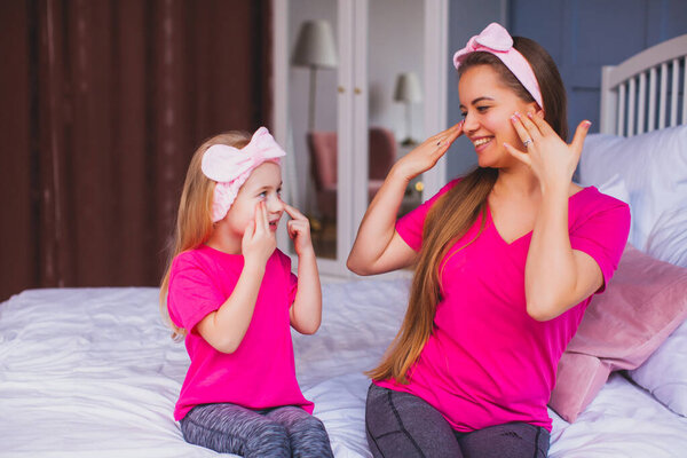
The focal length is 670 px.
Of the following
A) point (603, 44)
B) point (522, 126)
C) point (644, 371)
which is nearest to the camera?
point (522, 126)

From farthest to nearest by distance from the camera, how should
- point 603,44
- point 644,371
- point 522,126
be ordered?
point 603,44, point 644,371, point 522,126

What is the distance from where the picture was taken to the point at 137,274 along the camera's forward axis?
3.50 meters

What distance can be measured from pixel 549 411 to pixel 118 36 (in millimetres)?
2894

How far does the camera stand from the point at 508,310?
1065 mm

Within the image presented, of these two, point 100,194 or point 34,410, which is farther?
point 100,194

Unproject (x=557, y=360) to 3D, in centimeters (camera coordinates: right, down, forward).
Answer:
(35, 22, 112)

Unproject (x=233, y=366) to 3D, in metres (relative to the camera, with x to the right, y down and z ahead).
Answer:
(-0.18, 0.23, 1.11)

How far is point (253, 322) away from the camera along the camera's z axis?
3.74 ft

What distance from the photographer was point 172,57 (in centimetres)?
345

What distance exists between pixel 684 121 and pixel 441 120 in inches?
49.6

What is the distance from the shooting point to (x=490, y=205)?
1184mm

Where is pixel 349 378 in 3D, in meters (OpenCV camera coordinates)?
(0.01, 0.31, 1.38)

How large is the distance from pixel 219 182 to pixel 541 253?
1.76ft

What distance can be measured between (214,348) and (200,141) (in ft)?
8.43

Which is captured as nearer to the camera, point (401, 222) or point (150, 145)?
point (401, 222)

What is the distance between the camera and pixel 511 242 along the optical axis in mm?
1105

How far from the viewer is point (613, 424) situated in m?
1.13

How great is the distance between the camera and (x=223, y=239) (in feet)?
3.91

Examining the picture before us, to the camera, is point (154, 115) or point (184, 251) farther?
point (154, 115)

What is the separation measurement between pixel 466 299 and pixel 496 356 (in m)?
0.10

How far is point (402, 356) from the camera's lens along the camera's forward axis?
3.77 ft

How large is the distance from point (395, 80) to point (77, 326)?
196 centimetres
